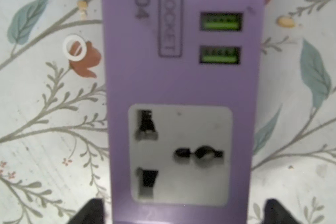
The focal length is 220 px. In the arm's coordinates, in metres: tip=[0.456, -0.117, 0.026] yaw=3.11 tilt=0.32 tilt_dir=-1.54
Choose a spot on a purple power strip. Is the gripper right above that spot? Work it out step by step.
Purple power strip: at (180, 44)
Where the gripper would land: (187, 212)
Gap right in the image ~ -0.002 m
Gap up in the image ~ 0.066 m
Image right, in the arm's axes = (cos(yaw), sin(yaw)) = (cos(3.11), sin(3.11)) = (-1.000, 0.032)
Image up, in the arm's axes = (-sin(yaw), cos(yaw)) = (-0.032, -1.000)
Move = gap right * image right + gap up * image up = -0.002 * (-1.000, 0.032) + 0.066 * (-0.032, -1.000) = (0.000, -0.066) m
New position = tip + move = (0.456, -0.117) + (0.000, -0.066) = (0.456, -0.183) m
Distance to move = sqrt(0.000**2 + (-0.066)**2) = 0.066 m
Lined up (within 0.02 m)? 0.066 >= 0.02, so no
